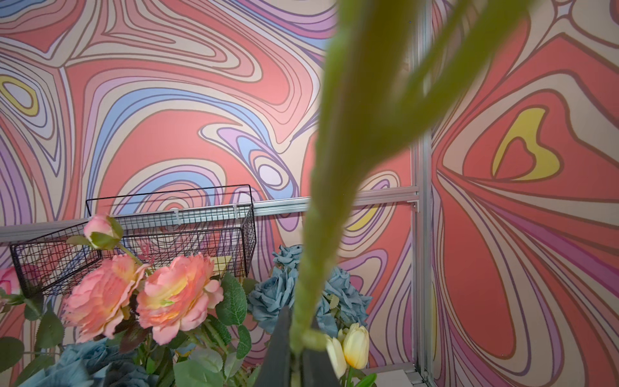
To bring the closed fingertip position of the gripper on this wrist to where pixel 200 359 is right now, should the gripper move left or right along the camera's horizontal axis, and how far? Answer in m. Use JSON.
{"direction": "left", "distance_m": 0.105}

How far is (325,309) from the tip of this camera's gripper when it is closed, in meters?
0.232

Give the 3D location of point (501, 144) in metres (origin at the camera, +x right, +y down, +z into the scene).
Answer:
(0.325, -0.072, 0.346)

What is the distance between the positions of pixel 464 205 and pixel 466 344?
11.02 inches

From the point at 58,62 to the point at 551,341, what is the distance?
1.035 m

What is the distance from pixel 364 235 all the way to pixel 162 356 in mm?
469

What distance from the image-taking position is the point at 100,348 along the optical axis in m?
0.259

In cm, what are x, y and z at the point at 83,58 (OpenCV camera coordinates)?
(-49.9, -29.2, 50.1)

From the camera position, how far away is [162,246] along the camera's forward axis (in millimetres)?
543

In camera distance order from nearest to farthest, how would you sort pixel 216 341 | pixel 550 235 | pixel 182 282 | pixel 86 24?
pixel 182 282, pixel 216 341, pixel 550 235, pixel 86 24

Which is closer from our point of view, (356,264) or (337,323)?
(337,323)

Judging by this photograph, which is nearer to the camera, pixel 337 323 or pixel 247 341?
pixel 247 341

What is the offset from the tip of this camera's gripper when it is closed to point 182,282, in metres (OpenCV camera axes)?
(-0.110, 0.027, 0.107)

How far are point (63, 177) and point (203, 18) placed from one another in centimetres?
48.9

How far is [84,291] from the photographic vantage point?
19.4 centimetres

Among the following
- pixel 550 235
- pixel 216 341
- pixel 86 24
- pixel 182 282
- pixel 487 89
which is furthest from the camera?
pixel 86 24

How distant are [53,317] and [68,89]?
0.468 metres

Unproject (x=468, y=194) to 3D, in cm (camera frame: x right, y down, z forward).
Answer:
(33.3, 0.3, 42.4)

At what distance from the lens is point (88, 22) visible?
1.621 feet

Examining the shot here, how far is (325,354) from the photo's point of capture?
67 mm

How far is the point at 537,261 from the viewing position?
306mm

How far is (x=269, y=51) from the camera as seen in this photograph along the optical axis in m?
0.528

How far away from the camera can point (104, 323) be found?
19.0 cm

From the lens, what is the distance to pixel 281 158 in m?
0.559

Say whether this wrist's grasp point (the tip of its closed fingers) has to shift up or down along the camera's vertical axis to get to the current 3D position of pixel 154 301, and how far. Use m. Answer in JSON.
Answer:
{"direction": "down", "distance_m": 0.039}

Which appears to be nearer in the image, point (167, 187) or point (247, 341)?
point (247, 341)

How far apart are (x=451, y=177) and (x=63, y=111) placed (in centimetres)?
89.9
